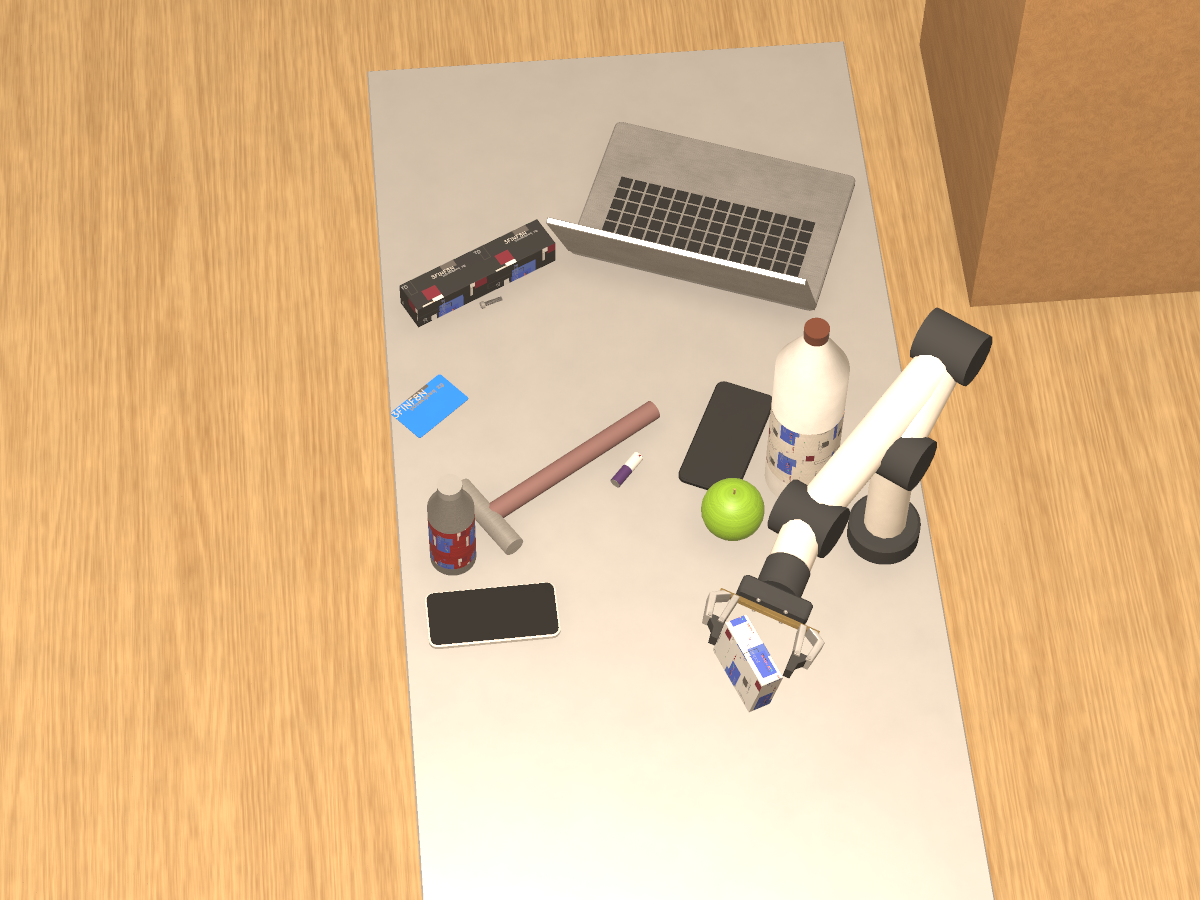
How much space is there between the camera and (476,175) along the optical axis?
164.69 inches

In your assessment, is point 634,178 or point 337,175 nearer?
point 634,178

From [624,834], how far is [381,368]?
4.960ft

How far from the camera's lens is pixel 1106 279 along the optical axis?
16.552 ft

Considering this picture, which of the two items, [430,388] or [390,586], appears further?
[390,586]

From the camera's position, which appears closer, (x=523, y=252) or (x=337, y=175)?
(x=523, y=252)

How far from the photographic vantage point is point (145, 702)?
15.301 ft

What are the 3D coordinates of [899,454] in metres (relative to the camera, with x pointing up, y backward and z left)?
(-0.005, -3.689, -0.348)

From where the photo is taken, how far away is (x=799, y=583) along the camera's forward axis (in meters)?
3.65

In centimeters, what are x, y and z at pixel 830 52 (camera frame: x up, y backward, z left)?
(54.0, -430.7, -31.3)

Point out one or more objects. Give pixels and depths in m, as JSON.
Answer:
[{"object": "hammer", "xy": [552, 476], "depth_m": 3.894}, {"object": "bottle", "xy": [451, 527], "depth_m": 3.750}]

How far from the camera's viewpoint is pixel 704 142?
13.788 ft

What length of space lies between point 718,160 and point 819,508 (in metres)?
0.68

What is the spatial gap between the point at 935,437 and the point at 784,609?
1.36m

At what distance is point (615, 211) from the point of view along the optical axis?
13.569 feet

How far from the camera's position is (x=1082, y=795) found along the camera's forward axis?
4595mm

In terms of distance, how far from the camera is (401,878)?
451.0 centimetres

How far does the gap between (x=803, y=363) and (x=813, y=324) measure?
0.05 metres
